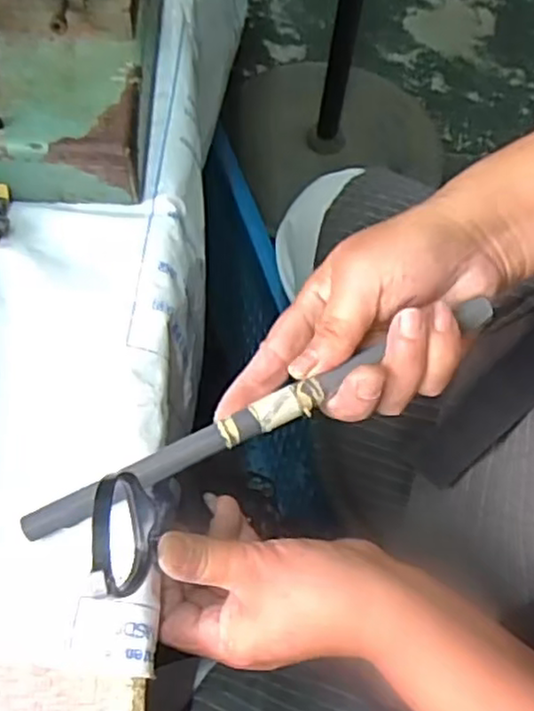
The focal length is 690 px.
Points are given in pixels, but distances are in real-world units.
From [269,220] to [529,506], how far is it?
3.362 feet

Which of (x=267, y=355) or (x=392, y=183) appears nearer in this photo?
(x=267, y=355)

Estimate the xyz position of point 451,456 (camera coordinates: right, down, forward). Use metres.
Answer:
(0.106, 0.061, 0.406)

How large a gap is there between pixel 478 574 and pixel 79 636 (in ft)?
0.720

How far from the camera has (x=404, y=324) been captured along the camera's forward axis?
30.2cm

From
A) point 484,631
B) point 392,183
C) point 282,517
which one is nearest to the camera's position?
point 484,631

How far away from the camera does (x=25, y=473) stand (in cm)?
30.5

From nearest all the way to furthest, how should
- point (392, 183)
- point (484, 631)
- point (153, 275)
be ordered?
point (484, 631)
point (153, 275)
point (392, 183)

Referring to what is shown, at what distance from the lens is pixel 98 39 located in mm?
384

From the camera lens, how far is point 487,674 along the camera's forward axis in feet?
0.900

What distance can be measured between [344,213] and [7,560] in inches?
16.67

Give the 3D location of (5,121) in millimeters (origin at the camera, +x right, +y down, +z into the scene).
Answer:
(-133, -115, 357)

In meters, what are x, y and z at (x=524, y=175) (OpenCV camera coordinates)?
(0.112, -0.076, 0.321)

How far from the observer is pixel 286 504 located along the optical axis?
0.531 meters

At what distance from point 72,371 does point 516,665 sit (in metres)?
0.238

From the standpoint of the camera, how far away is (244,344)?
3.185 ft

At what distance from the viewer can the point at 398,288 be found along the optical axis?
0.305 m

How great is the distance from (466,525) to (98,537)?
0.243m

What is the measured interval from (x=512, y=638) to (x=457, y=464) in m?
0.121

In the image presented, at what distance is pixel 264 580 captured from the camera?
0.954ft

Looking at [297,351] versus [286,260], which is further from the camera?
[286,260]

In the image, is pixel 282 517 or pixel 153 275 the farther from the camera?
pixel 282 517

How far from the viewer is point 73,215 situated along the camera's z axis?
1.245 ft
